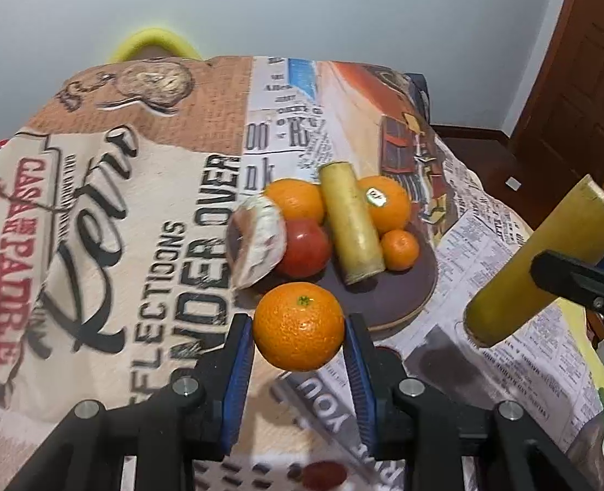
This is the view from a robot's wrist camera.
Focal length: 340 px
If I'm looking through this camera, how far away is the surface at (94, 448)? 2.1 in
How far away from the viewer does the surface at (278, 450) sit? 7.3 in
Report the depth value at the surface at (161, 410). 2.7 in
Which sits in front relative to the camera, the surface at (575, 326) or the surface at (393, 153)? the surface at (575, 326)
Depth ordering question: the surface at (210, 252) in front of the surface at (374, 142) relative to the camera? yep
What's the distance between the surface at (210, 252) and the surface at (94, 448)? 9.5 in
